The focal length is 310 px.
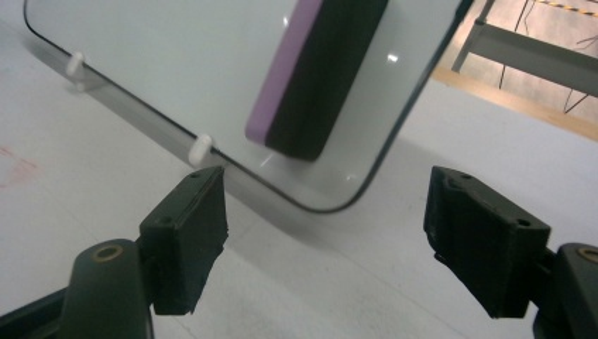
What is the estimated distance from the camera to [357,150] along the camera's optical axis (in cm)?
18.1

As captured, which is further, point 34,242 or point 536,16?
point 536,16

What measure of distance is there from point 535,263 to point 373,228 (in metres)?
0.15

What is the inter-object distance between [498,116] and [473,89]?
0.10m

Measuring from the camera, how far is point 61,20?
294mm

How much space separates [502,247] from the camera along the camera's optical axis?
7.1 centimetres

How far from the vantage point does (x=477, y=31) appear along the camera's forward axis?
1.44m

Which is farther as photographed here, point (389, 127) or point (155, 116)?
point (155, 116)

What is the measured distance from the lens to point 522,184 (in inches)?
10.66

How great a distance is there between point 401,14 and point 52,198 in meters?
0.25

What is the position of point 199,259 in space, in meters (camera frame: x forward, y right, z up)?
(0.079, -0.025, -0.023)

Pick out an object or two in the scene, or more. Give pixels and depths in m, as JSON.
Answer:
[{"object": "eraser", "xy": [318, 69], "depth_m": 0.154}]

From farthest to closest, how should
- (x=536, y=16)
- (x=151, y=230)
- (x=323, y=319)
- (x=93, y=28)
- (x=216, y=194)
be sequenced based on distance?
1. (x=536, y=16)
2. (x=93, y=28)
3. (x=323, y=319)
4. (x=216, y=194)
5. (x=151, y=230)

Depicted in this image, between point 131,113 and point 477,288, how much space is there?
29.1 centimetres

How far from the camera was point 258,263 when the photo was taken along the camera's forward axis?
0.626 feet

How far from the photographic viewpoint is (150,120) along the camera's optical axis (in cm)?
27.3

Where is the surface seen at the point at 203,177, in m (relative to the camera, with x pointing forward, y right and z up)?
(0.092, -0.029, -0.002)

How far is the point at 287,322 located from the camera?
16.8 centimetres
